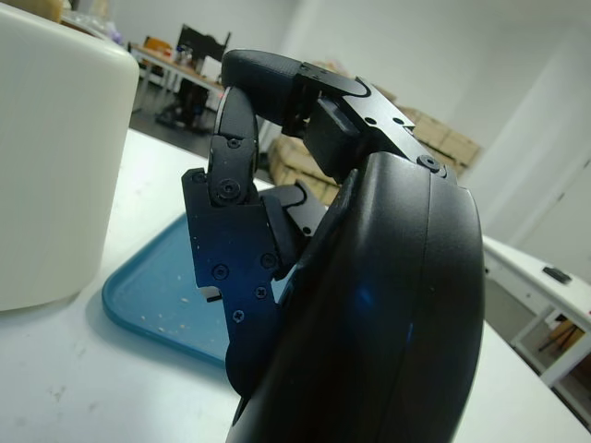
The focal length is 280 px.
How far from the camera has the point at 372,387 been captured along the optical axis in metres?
0.053

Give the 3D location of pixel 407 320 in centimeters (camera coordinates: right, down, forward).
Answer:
(2.4, 2.1, 5.6)

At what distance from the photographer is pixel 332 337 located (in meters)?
0.057

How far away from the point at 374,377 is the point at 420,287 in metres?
0.021

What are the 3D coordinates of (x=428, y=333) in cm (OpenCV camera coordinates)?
(2.8, 2.3, 5.6)

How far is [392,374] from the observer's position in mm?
54

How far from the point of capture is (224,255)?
76 mm

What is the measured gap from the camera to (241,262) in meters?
0.076

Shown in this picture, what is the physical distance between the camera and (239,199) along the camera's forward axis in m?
0.082

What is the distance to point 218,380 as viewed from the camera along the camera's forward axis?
0.188m

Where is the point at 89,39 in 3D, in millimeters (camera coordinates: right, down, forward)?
(-87, -78, 120)

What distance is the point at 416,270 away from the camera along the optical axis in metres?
0.060

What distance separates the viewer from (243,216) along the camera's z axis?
0.263ft
